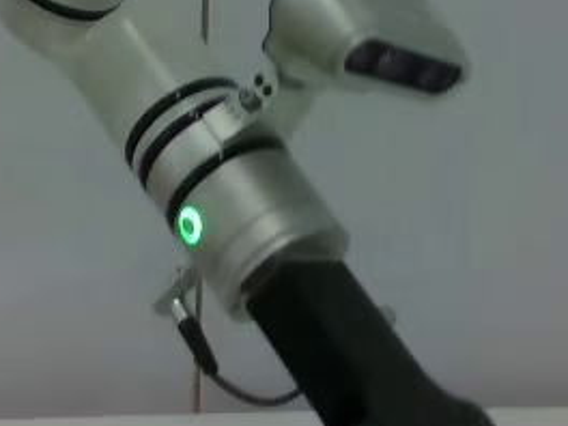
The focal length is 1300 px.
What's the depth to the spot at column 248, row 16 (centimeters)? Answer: Seen from the camera, the spot at column 248, row 16 lies at a depth of 78.2 cm.
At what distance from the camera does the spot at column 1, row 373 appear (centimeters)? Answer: The estimated depth of the spot at column 1, row 373 from the camera is 79.8 cm.
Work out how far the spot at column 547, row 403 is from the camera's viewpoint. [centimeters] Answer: Seen from the camera, the spot at column 547, row 403 lies at a depth of 88.6 cm.
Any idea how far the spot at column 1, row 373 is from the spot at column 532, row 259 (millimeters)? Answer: Measured in 3D, the distance from the spot at column 1, row 373 to the spot at column 532, row 259 is 346 mm.
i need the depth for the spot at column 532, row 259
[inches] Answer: From the viewpoint of this photo, the spot at column 532, row 259 is 33.9 in away.
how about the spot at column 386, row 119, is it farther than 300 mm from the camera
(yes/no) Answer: Yes.
